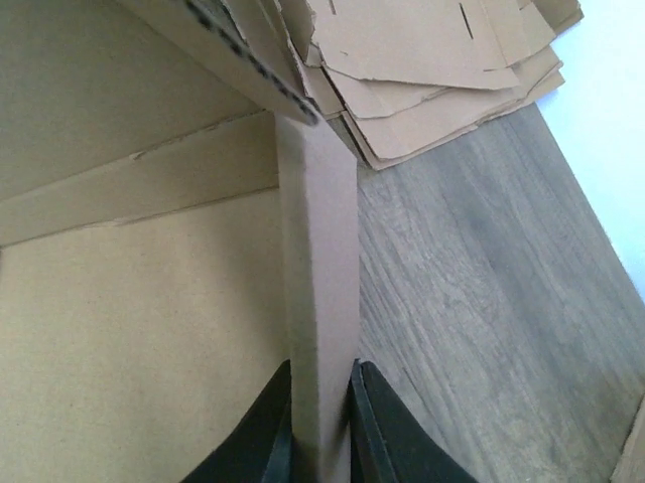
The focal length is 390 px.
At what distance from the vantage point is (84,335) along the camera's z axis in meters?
0.180

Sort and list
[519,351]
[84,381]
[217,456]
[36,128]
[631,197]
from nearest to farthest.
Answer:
[217,456], [36,128], [84,381], [519,351], [631,197]

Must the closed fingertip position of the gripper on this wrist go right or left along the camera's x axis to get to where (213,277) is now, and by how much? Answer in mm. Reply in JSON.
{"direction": "left", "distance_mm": 45}

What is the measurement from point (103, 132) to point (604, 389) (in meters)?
0.541

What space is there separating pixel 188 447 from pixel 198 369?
0.030 metres

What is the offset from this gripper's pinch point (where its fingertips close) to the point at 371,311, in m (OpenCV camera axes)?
(0.038, 0.021, 0.214)

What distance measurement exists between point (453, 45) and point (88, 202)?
1.371 ft

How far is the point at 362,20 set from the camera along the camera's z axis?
372 millimetres

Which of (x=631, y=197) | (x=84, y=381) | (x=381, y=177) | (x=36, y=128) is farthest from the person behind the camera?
(x=631, y=197)

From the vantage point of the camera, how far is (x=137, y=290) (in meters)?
0.174

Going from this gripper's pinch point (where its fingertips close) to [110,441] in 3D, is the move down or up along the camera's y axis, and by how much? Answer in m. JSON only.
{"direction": "down", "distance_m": 0.052}

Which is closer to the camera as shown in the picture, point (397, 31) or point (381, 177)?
point (381, 177)

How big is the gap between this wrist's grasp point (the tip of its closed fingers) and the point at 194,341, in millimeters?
84

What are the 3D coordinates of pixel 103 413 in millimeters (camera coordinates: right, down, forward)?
(-95, 75, 171)

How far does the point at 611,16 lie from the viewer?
0.454 metres

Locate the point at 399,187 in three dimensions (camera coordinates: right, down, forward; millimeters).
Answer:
(72, -49, 358)

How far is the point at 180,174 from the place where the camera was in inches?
5.15

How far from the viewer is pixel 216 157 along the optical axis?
0.118m

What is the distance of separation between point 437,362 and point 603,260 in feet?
1.097

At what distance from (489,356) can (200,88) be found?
35.9 cm

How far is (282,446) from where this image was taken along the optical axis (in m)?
0.060

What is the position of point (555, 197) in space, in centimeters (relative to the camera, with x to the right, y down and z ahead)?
(29.4, -5.5, 48.8)

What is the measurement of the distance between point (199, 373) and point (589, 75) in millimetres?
576

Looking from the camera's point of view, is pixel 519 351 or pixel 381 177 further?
pixel 519 351

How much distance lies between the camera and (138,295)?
6.82 inches

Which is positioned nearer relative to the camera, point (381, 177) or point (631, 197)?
point (381, 177)

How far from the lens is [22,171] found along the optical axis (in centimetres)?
13.2
